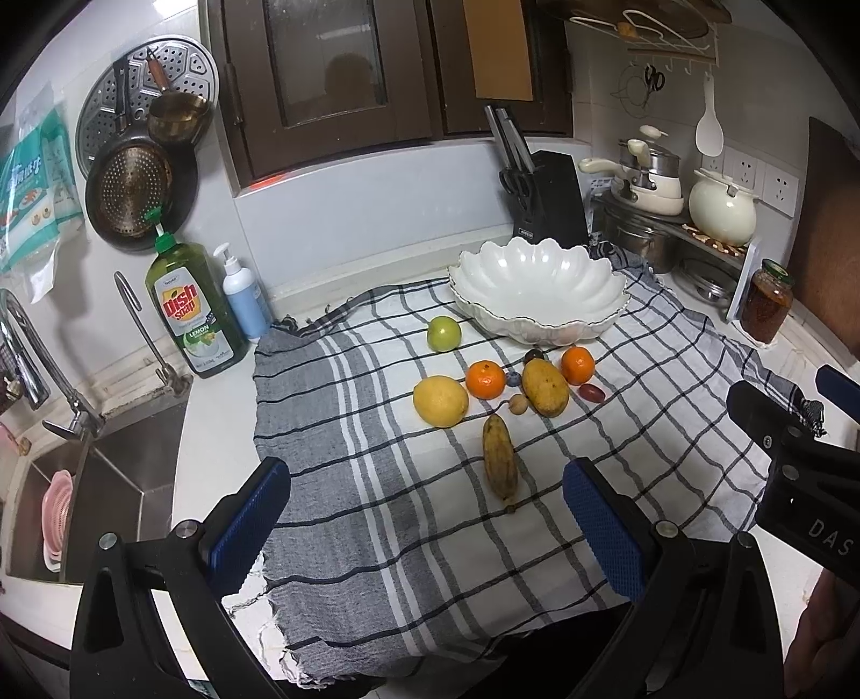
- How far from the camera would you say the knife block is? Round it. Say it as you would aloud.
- twenty-one inches
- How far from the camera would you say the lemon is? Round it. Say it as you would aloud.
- thirteen inches
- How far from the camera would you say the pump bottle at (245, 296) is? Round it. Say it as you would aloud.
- nineteen inches
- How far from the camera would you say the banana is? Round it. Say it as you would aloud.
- twelve inches
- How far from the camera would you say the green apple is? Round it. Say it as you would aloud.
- seventeen inches
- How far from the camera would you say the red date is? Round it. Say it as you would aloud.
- fourteen inches
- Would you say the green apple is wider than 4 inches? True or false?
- false
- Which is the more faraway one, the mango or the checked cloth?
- the mango
